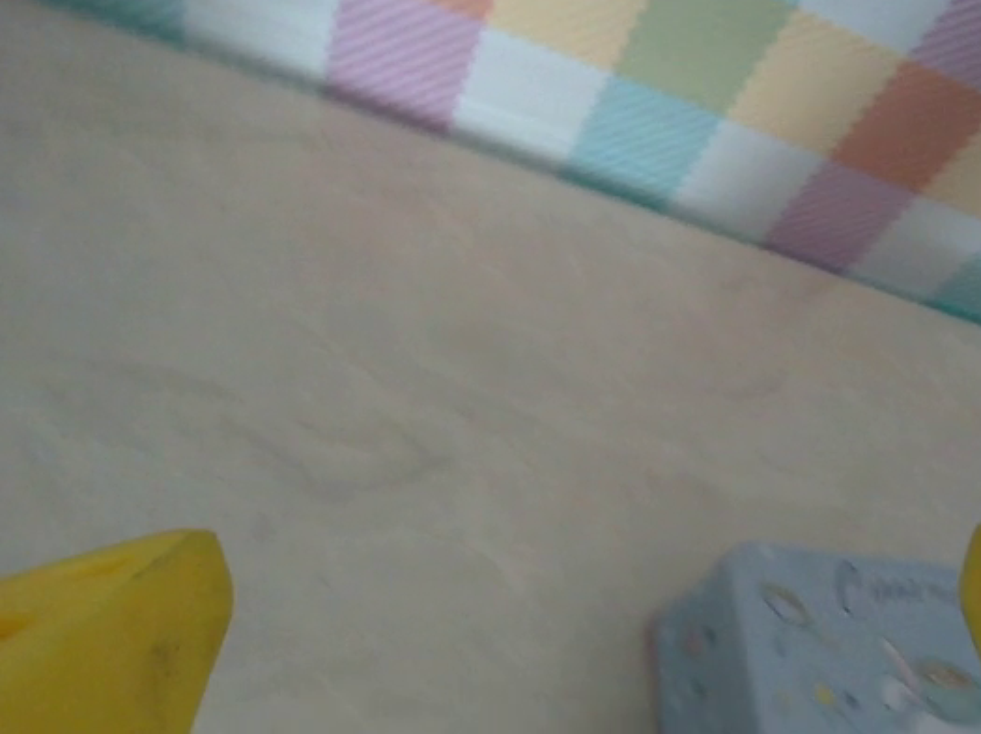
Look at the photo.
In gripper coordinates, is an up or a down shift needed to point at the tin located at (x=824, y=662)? down
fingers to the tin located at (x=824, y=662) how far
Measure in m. 0.218 m
